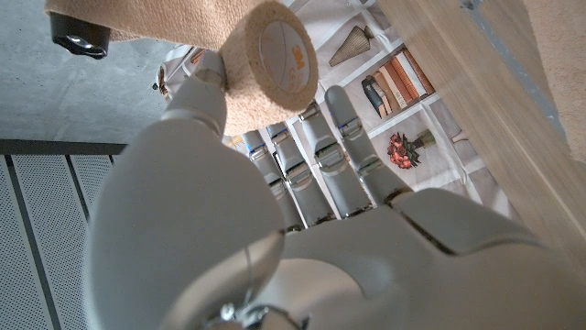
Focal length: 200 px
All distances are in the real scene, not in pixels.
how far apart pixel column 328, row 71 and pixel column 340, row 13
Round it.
Straight line: 0.16 meters.

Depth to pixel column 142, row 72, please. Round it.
Looks like 1.04 meters.

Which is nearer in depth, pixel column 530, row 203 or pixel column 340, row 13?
Going with pixel column 530, row 203.

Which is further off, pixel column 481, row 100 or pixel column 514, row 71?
My answer is pixel column 481, row 100.

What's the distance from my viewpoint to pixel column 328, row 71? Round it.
About 0.65 meters.

